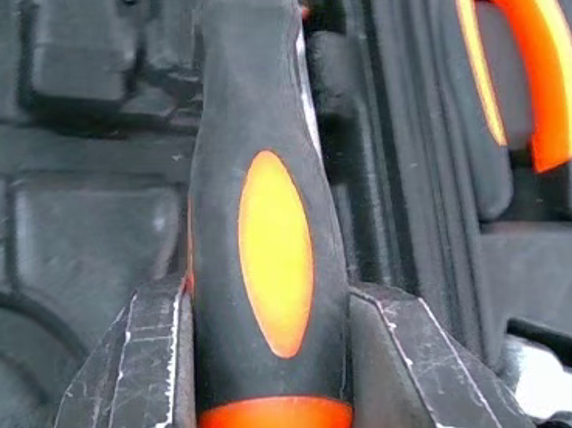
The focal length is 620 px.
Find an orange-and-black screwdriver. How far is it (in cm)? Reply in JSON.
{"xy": [267, 281], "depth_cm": 9.6}
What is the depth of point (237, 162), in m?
0.105
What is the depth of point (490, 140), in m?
0.162
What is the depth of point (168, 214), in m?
0.131
